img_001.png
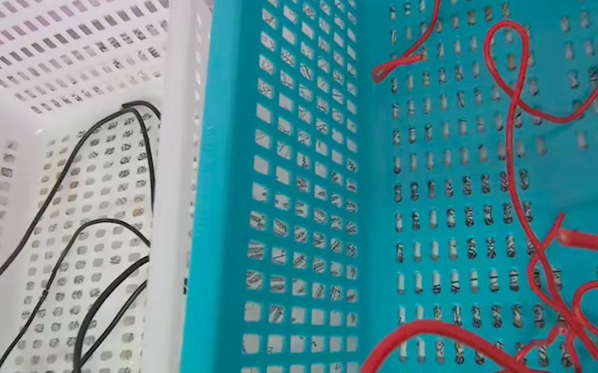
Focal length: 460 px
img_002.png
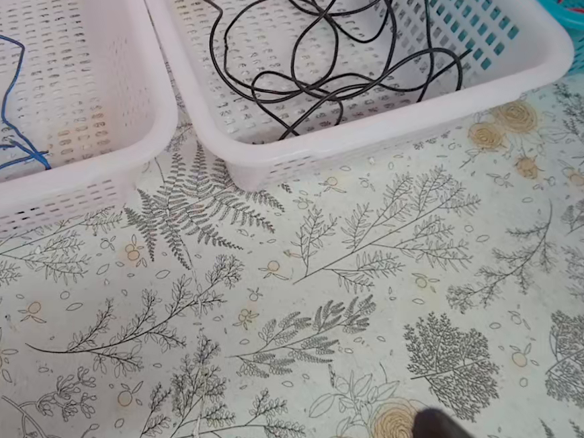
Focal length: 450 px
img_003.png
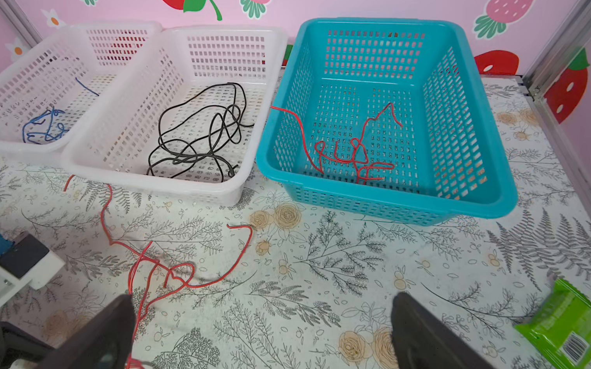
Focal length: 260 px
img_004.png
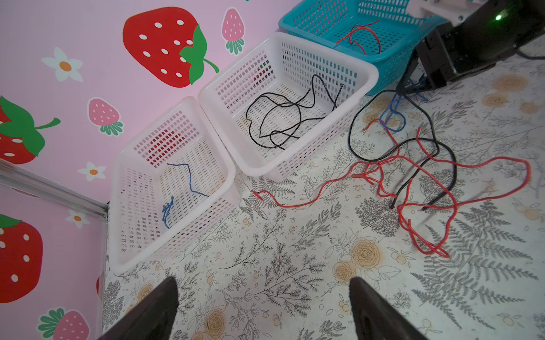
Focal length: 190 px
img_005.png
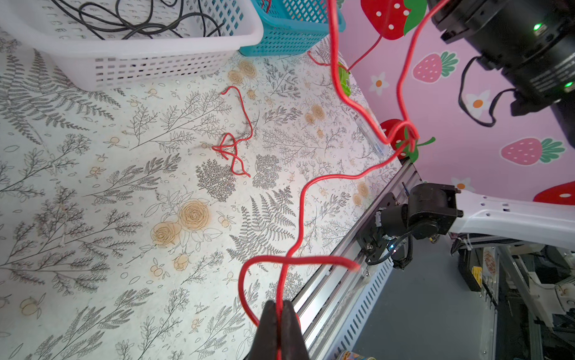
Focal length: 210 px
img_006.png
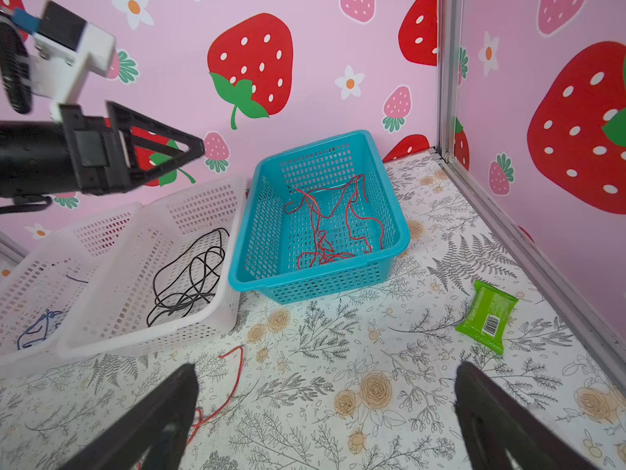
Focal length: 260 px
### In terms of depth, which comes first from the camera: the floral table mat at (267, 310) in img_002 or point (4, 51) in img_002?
The floral table mat at (267, 310) in img_002, by the look of it.

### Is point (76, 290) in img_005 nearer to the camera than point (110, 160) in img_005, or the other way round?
That's point (76, 290) in img_005.

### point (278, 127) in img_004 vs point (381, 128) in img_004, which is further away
Point (278, 127) in img_004, I'd say.

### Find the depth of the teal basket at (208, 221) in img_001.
It's roughly 16.4 cm from the lens.

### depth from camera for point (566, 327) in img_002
Maybe 36.2 cm.

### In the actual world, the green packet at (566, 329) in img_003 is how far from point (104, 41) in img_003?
That's roughly 87.1 cm.

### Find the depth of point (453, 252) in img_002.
I'd say 37.3 cm.

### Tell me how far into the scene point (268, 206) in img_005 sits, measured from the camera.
Roughly 34.1 cm from the viewpoint.

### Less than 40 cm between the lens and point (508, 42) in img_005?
Yep.

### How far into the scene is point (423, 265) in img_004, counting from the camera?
I'd say 24.7 cm.

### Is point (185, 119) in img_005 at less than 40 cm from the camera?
Yep.

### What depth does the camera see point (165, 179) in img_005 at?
That's 26.9 cm.

